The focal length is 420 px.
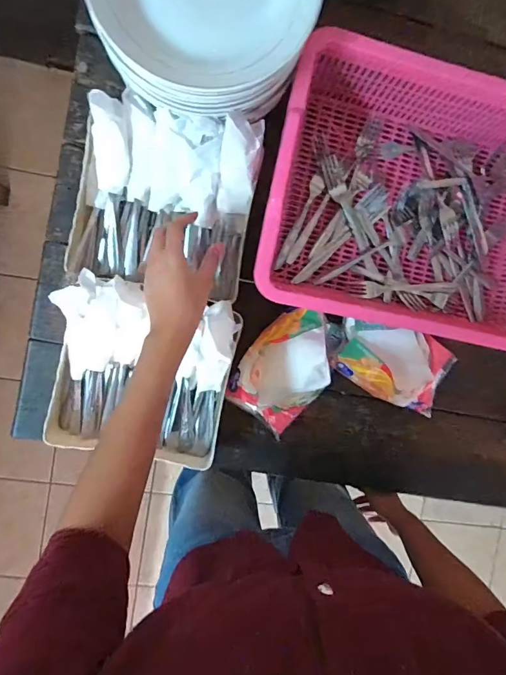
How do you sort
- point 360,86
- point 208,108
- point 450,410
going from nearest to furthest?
1. point 208,108
2. point 360,86
3. point 450,410

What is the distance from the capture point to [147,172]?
520 mm

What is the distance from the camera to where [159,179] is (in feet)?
1.719

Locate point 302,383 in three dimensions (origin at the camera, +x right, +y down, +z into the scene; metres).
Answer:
(0.065, 0.058, 0.554)

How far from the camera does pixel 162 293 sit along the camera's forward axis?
42.8cm

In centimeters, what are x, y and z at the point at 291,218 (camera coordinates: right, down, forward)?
(5.3, -16.5, 57.5)

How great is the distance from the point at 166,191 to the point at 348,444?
446 millimetres

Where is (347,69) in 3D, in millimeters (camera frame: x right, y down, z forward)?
(114, -324, 494)

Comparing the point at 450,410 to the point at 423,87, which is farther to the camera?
the point at 450,410

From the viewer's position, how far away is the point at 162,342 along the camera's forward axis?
421mm

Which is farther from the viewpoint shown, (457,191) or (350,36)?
(457,191)

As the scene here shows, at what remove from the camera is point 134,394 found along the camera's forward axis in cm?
40.8

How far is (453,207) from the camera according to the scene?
1.893 ft

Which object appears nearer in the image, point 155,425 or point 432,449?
point 155,425

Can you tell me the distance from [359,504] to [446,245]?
45.8 cm

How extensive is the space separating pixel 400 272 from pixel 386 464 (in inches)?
11.76

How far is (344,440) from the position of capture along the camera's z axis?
2.129 feet

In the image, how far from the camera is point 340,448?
2.134 feet

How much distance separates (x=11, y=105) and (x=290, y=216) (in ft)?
3.411

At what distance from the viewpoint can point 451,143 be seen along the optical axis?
57.0cm

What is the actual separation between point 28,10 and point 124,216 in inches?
45.31

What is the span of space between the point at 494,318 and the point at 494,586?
4.804 ft

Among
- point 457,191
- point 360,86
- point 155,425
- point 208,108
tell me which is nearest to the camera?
point 155,425
